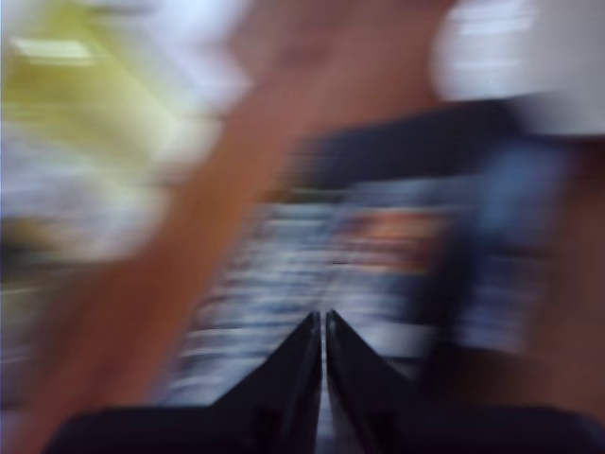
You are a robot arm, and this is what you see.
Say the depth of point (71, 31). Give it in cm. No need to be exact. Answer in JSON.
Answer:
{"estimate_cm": 40}
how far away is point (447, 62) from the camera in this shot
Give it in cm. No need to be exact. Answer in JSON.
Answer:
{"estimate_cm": 35}
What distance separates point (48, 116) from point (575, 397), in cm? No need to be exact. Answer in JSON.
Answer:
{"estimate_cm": 46}
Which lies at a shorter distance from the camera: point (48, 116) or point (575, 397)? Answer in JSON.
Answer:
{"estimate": "point (575, 397)"}
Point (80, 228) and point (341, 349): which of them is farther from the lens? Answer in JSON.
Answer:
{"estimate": "point (80, 228)"}
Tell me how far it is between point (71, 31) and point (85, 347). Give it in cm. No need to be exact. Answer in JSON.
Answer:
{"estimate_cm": 30}
